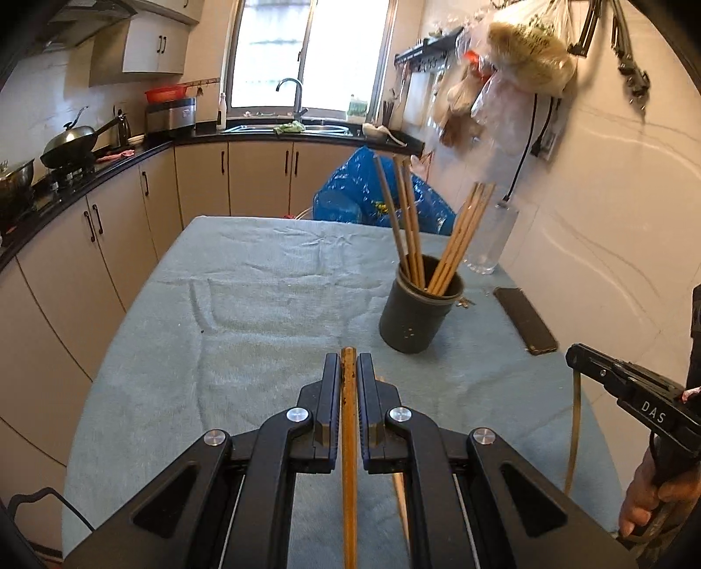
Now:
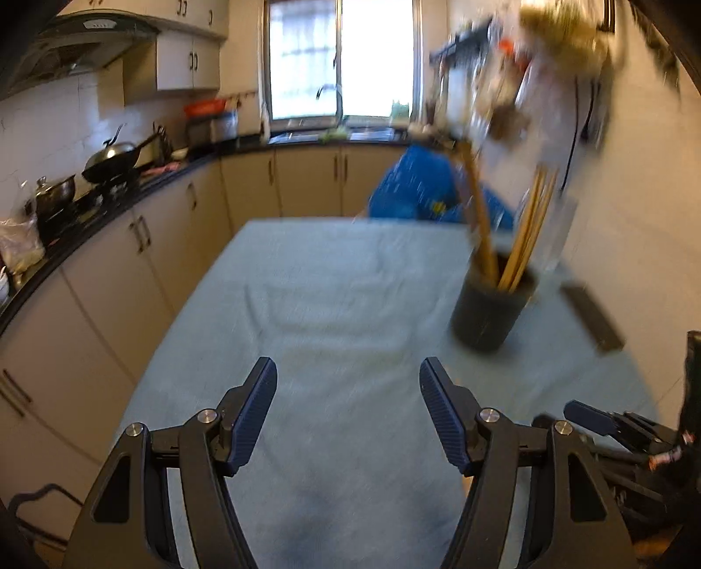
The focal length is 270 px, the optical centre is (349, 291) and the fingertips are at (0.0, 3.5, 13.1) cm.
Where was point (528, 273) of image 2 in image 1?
[456, 279]
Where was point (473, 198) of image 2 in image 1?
[408, 206]
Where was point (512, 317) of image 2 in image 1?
[438, 320]
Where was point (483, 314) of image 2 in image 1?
[409, 317]
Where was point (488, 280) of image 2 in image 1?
[416, 285]
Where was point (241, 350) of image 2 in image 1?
[186, 346]
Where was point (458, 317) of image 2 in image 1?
[386, 318]
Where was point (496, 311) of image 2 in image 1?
[420, 315]
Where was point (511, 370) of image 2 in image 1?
[438, 369]
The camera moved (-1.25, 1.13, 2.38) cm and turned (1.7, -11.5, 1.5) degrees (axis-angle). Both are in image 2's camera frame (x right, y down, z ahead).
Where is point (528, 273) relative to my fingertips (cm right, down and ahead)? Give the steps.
Match in image 1: (456, 279)
Lens distortion: too large to triangulate
Depth ≈ 25.0 cm
Right of the camera ≈ 19.8 cm
Down from the camera ≈ -2.0 cm
From the fingertips = (right, down, depth) - fingertips = (19.8, -2.0, 25.0) - (0.0, 3.5, 13.1) = (19.8, -5.5, 11.9) cm
Between the fingers? no
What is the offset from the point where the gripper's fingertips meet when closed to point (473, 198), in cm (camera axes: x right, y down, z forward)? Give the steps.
Match in image 1: (408, 206)
Lens distortion: too large to triangulate
Depth ≈ 25.2 cm
Right of the camera ≈ 13.2 cm
Down from the camera ≈ -9.9 cm
From the fingertips = (right, down, depth) - fingertips = (13.2, -9.9, 25.2) - (0.0, 3.5, 13.1) = (13.2, -13.4, 12.1) cm
Between the fingers? no
